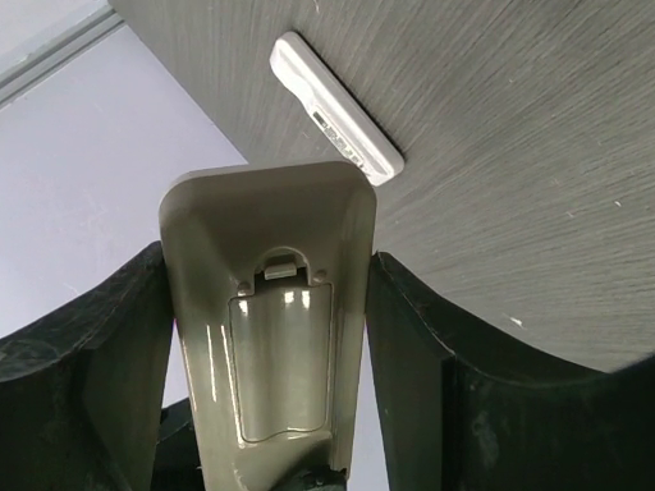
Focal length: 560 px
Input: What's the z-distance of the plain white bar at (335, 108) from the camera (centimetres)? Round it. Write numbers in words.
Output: Forty centimetres
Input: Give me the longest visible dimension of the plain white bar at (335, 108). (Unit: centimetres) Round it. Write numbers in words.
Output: Thirteen centimetres
